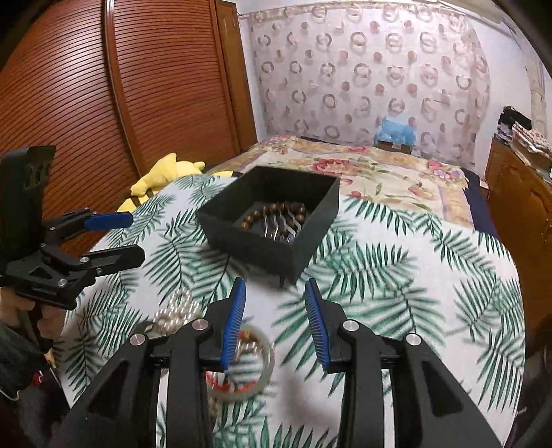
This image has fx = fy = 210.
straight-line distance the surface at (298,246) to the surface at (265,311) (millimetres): 69
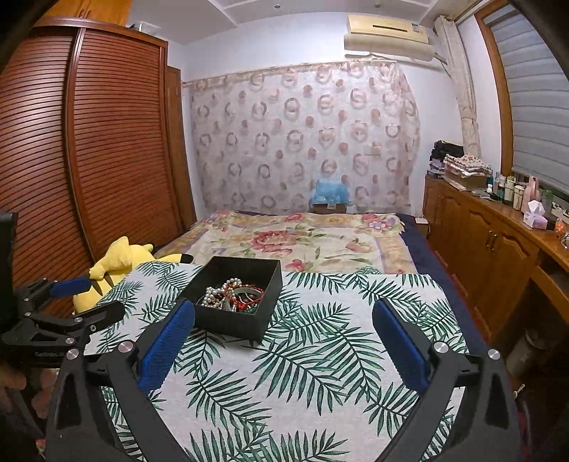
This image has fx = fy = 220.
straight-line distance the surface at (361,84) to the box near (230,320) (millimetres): 2189
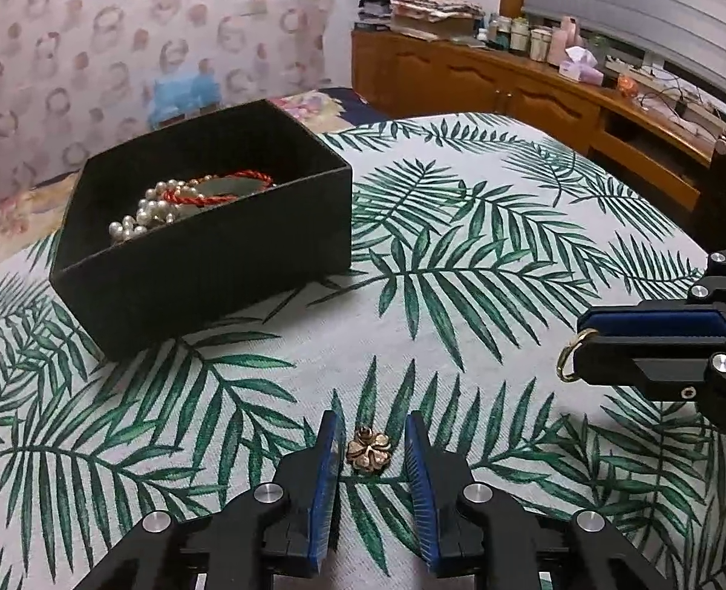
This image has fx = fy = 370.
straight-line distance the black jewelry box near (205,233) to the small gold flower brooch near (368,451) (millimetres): 99
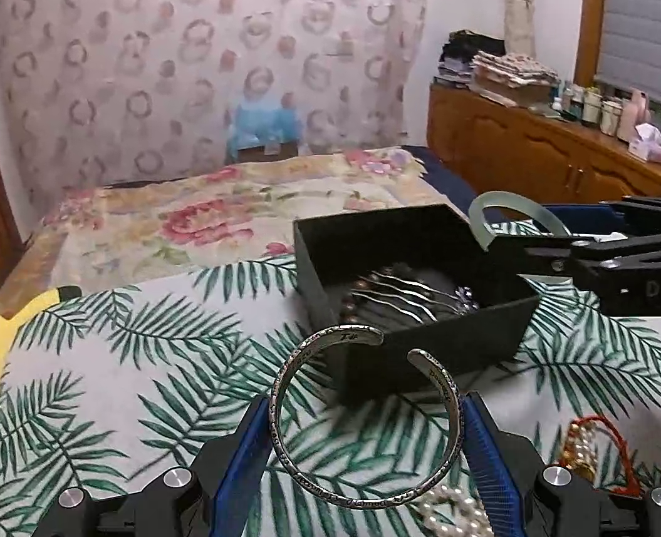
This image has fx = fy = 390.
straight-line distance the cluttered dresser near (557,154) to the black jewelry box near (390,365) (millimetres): 1531
